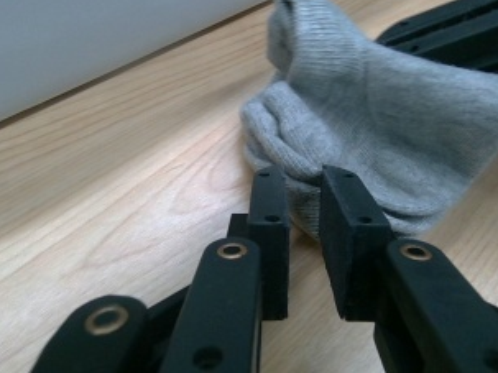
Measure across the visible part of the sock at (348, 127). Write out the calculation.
True size: about 6.3 cm
Edge pixels: (263, 90), (471, 182)
Size in pixels = sqrt((471 - 263)^2 + (182 - 90)^2) = 227 px
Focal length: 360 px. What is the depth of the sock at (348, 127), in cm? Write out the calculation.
Distance from the camera = focal length * true size / size in pixels = 360 * 6.3 / 227 = 10.0 cm
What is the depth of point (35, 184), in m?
0.119
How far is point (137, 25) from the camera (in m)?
0.141
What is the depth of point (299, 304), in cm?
10.8
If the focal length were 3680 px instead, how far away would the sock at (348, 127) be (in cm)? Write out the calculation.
Distance from the camera = focal length * true size / size in pixels = 3680 * 6.3 / 227 = 102.1 cm
